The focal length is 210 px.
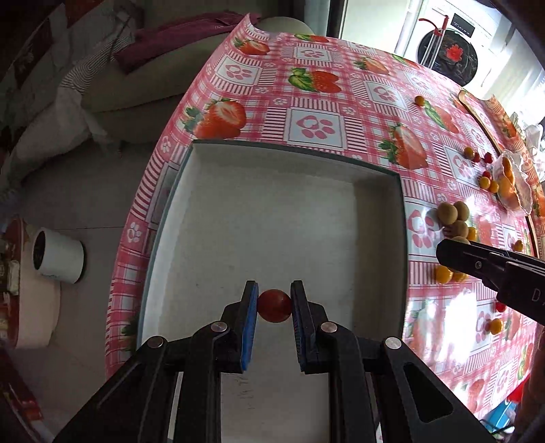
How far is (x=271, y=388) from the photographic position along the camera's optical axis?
5.74 inches

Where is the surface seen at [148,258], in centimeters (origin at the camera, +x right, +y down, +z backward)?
(-11.9, 2.4, -17.1)

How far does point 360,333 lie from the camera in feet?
0.530

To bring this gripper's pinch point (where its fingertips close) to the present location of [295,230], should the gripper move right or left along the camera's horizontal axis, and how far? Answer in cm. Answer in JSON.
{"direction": "right", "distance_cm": 1.9}

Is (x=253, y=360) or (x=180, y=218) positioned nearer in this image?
(x=253, y=360)

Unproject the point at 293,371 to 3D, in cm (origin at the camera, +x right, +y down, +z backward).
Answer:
(1.6, 11.8, -15.1)

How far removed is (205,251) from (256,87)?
0.253 meters

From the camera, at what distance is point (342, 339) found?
0.065 m

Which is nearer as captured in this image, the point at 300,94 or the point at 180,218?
the point at 180,218

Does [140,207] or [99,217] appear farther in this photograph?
[99,217]

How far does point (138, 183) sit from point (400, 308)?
1099 millimetres

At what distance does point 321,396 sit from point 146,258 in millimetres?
205

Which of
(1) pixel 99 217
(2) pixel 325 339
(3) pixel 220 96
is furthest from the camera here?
(1) pixel 99 217

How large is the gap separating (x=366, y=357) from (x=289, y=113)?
0.273m

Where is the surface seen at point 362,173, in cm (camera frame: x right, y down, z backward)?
(8.8, -5.9, -19.0)

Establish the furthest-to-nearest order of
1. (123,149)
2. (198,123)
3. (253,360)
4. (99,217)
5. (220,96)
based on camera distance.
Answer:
(123,149) → (99,217) → (220,96) → (198,123) → (253,360)

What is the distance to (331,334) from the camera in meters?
0.069

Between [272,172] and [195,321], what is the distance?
0.161 metres

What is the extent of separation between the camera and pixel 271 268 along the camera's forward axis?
17.9cm

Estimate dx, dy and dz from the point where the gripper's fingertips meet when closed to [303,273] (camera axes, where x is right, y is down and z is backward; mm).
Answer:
(25, 0, -47)

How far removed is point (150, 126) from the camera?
69.9 centimetres

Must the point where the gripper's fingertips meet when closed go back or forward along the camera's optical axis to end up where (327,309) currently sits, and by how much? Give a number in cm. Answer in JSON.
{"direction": "forward", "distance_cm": 3.8}

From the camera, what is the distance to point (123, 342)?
135mm

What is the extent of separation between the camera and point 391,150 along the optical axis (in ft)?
0.744

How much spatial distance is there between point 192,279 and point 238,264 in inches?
1.76

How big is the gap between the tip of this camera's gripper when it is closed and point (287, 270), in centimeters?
4.9

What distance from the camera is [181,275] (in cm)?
17.6
